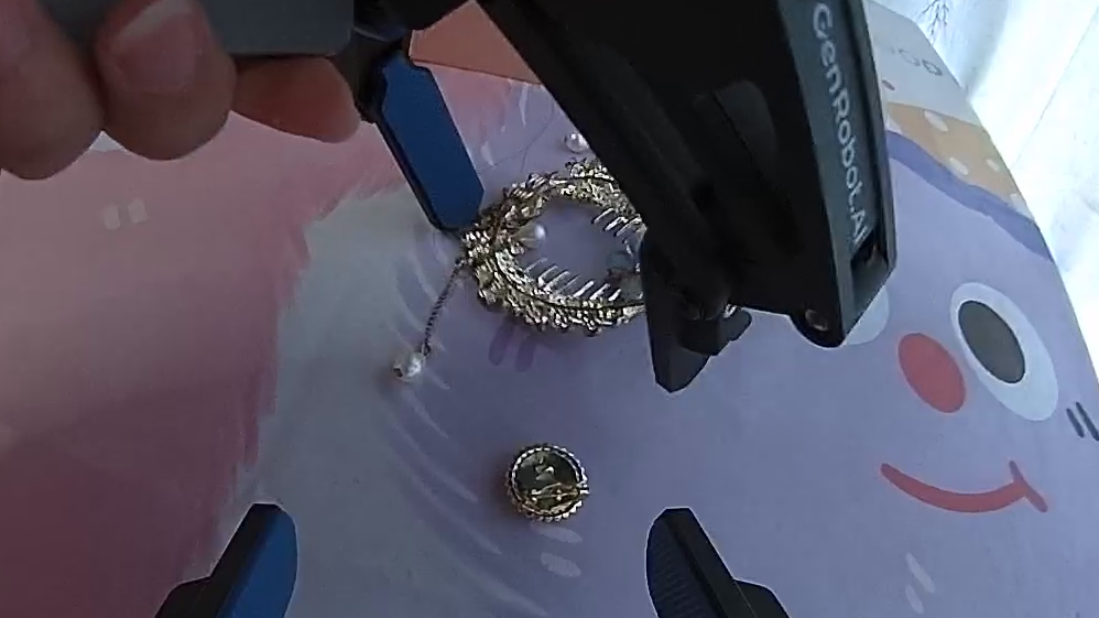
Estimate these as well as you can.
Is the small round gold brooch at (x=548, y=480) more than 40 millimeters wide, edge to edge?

nope

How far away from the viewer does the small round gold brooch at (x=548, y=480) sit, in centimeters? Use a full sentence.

The camera sees the small round gold brooch at (x=548, y=480) at a depth of 16.2 centimeters.

